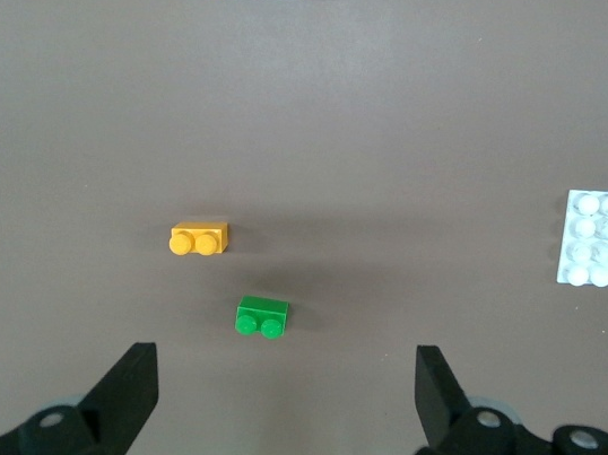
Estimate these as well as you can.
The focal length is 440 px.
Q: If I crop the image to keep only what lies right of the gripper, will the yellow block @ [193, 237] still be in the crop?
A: No.
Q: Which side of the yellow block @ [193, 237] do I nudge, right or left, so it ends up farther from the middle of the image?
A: Right.
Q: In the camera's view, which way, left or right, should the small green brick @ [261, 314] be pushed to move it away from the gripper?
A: Left.
